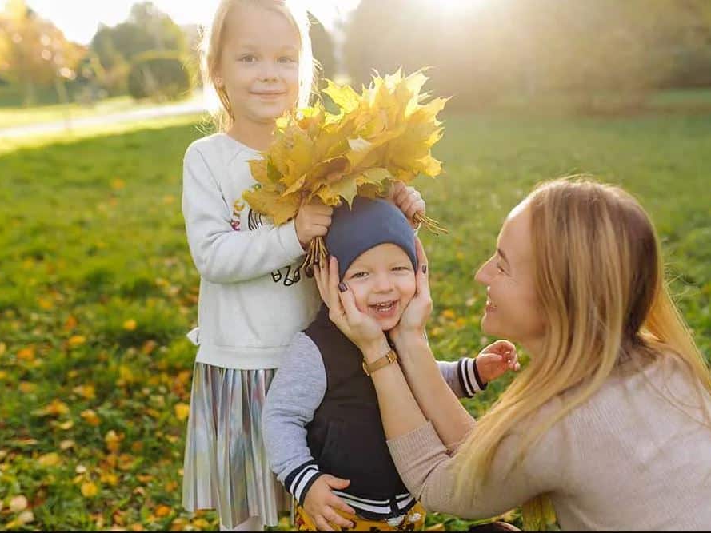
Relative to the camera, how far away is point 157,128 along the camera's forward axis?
15.6 m

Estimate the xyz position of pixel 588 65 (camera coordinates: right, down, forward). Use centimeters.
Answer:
(469, -406, 1489)

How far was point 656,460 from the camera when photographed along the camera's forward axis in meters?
1.49

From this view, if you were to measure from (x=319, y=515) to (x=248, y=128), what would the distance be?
1.09 meters

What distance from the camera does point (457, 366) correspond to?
221cm

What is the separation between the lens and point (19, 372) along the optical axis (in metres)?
4.32

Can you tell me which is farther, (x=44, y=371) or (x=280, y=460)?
(x=44, y=371)

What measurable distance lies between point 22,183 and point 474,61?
12.5 m

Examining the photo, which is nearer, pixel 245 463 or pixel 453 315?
pixel 245 463

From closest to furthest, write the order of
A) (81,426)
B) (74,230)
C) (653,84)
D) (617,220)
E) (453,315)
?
1. (617,220)
2. (81,426)
3. (453,315)
4. (74,230)
5. (653,84)

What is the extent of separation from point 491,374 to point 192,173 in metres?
1.03

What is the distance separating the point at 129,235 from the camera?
21.8ft

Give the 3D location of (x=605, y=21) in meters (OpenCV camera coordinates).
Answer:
(4.90, -4.79, 14.44)

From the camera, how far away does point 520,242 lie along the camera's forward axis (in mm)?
1731

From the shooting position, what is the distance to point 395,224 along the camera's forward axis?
1.89 metres

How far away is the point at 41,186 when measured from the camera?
8852mm

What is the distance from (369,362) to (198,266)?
56 cm

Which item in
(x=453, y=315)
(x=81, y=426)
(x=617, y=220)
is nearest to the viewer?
(x=617, y=220)

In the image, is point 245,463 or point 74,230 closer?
point 245,463

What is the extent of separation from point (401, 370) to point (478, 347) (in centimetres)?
241

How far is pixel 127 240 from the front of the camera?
21.2ft

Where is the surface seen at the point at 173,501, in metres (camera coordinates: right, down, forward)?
(-0.81, 1.05, 3.32)

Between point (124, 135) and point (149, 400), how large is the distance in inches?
434
